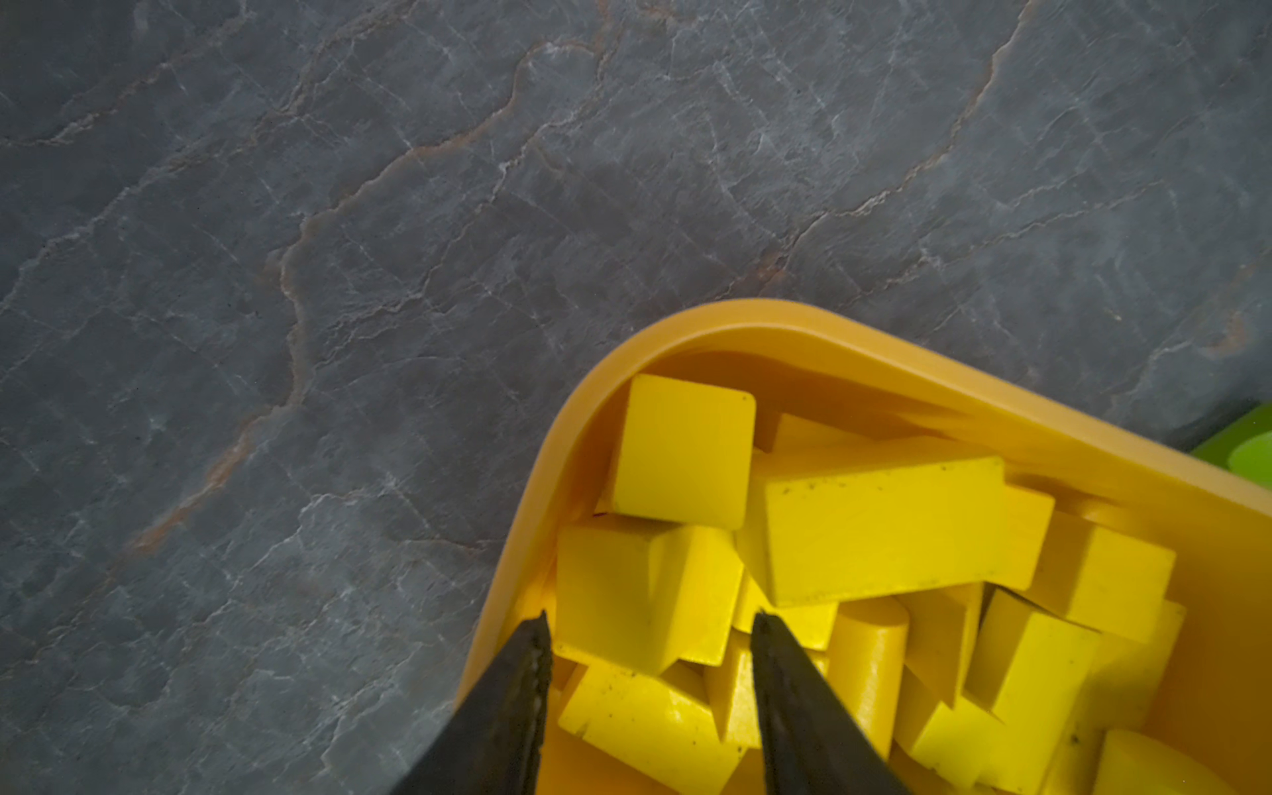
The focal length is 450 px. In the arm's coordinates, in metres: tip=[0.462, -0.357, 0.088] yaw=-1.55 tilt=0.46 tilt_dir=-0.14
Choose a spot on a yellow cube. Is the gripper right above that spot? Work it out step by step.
Yellow cube: pixel (1102, 575)
Spot straight below the gripper: (639, 625)
Offset right in the image: about 0.145 m
Offset up in the image: about -0.004 m
Image right, in the arm's axes = (cos(yaw), sin(yaw)) = (cos(-1.55), sin(-1.55)) = (0.021, -1.000)
Image up, in the arm's axes = (-sin(yaw), cos(yaw)) = (1.000, 0.021)
Move = offset right * image right + offset up * image up = 0.145 * (0.021, -1.000) + (-0.004) * (1.000, 0.021) = (-0.001, -0.145) m
New position = tip + move = (0.462, -0.357) + (-0.001, -0.145) = (0.461, -0.502) m
Distance to move = sqrt((-0.001)^2 + (-0.145)^2) = 0.145 m
Lined up (within 0.02 m)? 0.145 >= 0.02, so no
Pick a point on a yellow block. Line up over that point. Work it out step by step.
Yellow block: pixel (881, 517)
Spot straight below the gripper: (639, 625)
Offset right in the image: about 0.055 m
Offset up in the image: about 0.023 m
Image right, in the arm's axes = (cos(yaw), sin(yaw)) = (cos(-1.55), sin(-1.55)) = (0.021, -1.000)
Image up, in the arm's axes = (-sin(yaw), cos(yaw)) = (1.000, 0.021)
Move = offset right * image right + offset up * image up = 0.055 * (0.021, -1.000) + 0.023 * (1.000, 0.021) = (0.024, -0.055) m
New position = tip + move = (0.462, -0.357) + (0.024, -0.055) = (0.486, -0.412) m
Distance to move = sqrt(0.024^2 + (-0.055)^2) = 0.060 m
Lined up to begin with (within 0.02 m)? 0.060 >= 0.02, so no
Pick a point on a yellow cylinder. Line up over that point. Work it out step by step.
Yellow cylinder: pixel (872, 622)
Spot straight below the gripper: (639, 625)
Offset right in the image: about 0.072 m
Offset up in the image: about -0.015 m
Image right, in the arm's axes = (cos(yaw), sin(yaw)) = (cos(-1.55), sin(-1.55)) = (0.021, -1.000)
Image up, in the arm's axes = (-sin(yaw), cos(yaw)) = (1.000, 0.021)
Move = offset right * image right + offset up * image up = 0.072 * (0.021, -1.000) + (-0.015) * (1.000, 0.021) = (-0.013, -0.072) m
New position = tip + move = (0.462, -0.357) + (-0.013, -0.072) = (0.449, -0.429) m
Distance to move = sqrt((-0.013)^2 + (-0.072)^2) = 0.073 m
Lined up to begin with (within 0.02 m)? 0.073 >= 0.02, so no
